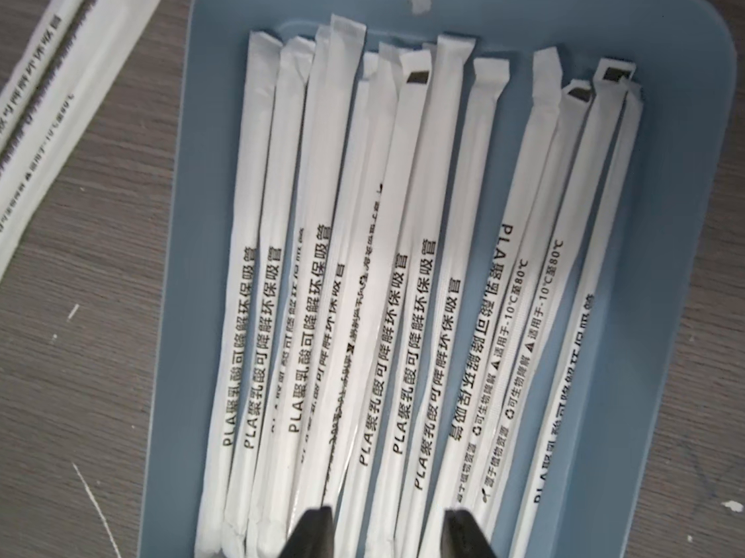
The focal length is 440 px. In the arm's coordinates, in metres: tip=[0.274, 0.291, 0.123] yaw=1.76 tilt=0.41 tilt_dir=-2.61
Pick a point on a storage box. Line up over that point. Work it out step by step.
Storage box: at (195, 220)
Where the gripper would land: (437, 381)
Error right in the image ≈ -0.096 m
Error up in the image ≈ 0.064 m
Image right, in the arm's axes = (cos(yaw), sin(yaw)) = (cos(1.76), sin(1.76)) = (-0.188, 0.982)
Image up, in the arm's axes = (-sin(yaw), cos(yaw)) = (-0.982, -0.188)
Move = error right × image right + error up × image up = -0.096 × (-0.188, 0.982) + 0.064 × (-0.982, -0.188) = (-0.045, -0.106) m
Goal = tip + move = (0.274, 0.291) + (-0.045, -0.106) = (0.229, 0.185) m
Distance to move = √((-0.045)² + (-0.106)²) = 0.115 m
Lined up before moving (within 0.02 m)? 0.115 ≥ 0.02, so no
